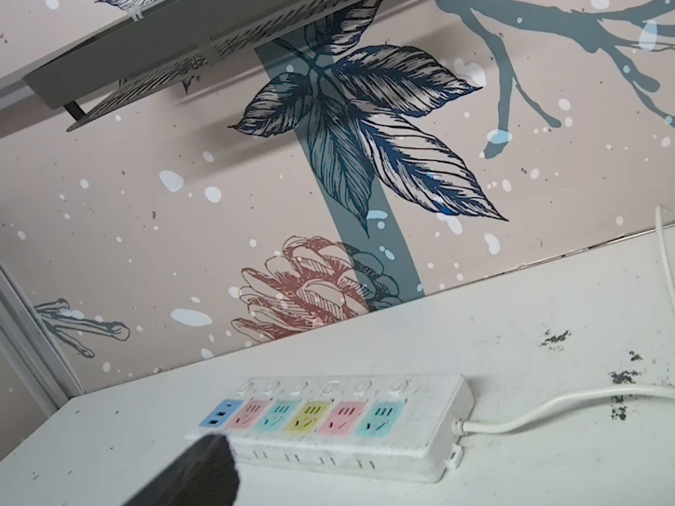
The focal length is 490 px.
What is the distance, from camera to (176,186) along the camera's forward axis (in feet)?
2.54

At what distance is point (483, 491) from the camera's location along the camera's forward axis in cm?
35.4

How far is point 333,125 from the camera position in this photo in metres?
0.65

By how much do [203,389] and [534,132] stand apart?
517 mm

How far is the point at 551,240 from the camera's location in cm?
58.8

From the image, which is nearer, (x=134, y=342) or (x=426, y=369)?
(x=426, y=369)

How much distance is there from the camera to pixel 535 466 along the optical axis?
0.34 m

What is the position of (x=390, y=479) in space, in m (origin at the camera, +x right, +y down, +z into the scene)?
(0.046, 0.162, 0.412)

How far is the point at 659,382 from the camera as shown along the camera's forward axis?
1.097ft

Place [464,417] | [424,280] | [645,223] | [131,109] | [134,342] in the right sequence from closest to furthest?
[464,417] → [645,223] → [424,280] → [131,109] → [134,342]

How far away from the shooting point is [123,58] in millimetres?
514

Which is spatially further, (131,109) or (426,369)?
(131,109)

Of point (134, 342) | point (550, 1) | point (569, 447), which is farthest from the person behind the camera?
point (134, 342)

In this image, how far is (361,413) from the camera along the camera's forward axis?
45.2cm

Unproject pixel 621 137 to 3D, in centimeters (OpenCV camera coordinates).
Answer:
(32.8, -12.3, 50.4)

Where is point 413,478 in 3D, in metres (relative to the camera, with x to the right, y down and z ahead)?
(0.061, 0.155, 0.392)

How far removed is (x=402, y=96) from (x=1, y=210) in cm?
64.0

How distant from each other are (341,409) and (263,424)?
85mm

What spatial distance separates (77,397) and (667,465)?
0.95 meters

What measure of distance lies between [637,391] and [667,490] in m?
0.07

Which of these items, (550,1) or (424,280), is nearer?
(550,1)

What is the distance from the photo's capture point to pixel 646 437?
1.011 ft

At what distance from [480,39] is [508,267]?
277 millimetres
